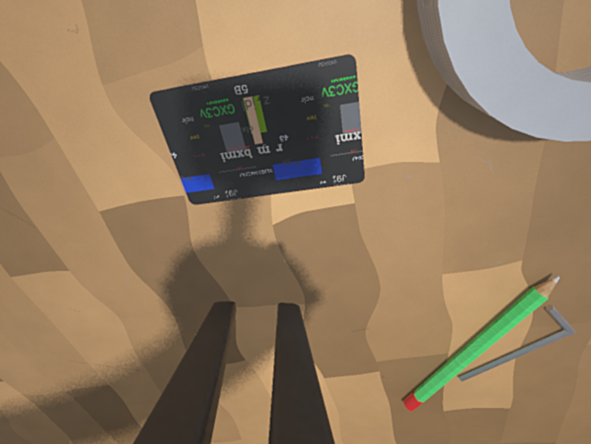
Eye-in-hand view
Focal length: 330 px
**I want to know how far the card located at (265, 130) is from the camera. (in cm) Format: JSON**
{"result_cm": 14.2}

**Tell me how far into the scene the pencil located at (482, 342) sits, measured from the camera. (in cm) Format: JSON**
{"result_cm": 19.4}

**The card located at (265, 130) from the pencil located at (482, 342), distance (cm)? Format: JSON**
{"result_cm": 17.4}

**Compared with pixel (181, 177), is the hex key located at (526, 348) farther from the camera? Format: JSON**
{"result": true}

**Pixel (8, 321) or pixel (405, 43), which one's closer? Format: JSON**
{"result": "pixel (405, 43)"}

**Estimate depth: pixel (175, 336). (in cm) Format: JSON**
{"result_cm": 21.9}

